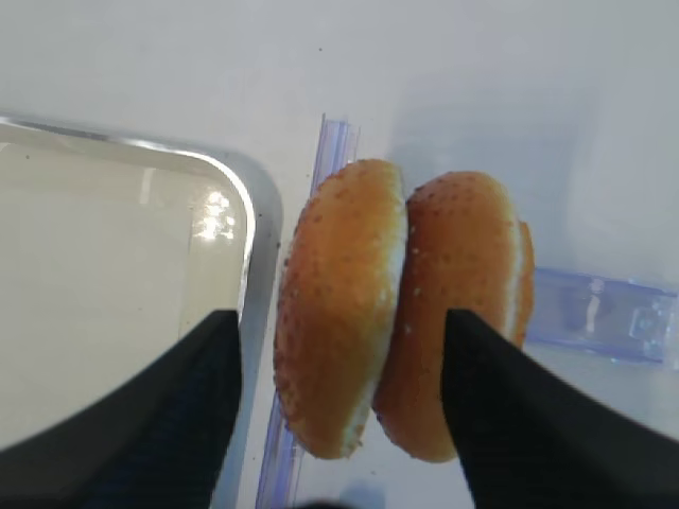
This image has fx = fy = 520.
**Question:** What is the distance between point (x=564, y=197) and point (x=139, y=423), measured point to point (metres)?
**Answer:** approx. 0.202 m

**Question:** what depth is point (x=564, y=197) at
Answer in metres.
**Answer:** approx. 0.225 m

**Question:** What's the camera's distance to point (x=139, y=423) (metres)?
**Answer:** approx. 0.072 m

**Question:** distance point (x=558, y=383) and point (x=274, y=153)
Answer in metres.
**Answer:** approx. 0.168 m

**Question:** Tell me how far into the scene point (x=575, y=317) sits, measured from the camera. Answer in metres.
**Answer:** approx. 0.230 m

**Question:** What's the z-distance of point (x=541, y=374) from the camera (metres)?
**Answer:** approx. 0.088 m

